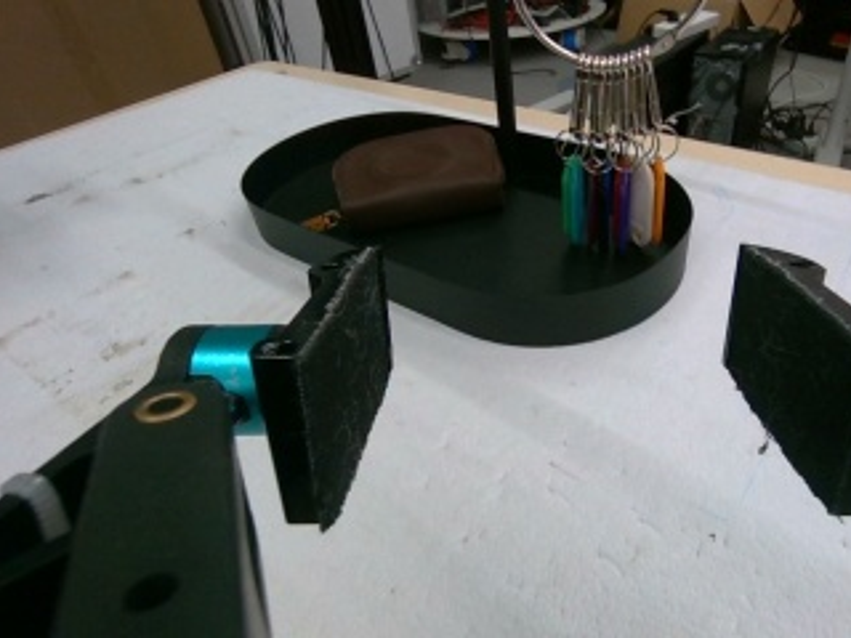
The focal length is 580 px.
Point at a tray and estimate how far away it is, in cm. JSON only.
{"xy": [487, 272], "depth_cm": 31.9}
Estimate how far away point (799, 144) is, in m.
1.814
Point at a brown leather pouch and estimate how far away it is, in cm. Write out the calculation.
Location: (424, 176)
Endpoints: (338, 191), (500, 162)
Size in pixels = √((500 − 338)² + (191 − 162)²) = 165 px
Physical size ≈ 10.1 cm
Distance = focal length × physical size ÷ size in pixels = 580 × 10.1 ÷ 165 = 35.5 cm
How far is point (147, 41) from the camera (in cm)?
165.4
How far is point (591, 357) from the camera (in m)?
0.263
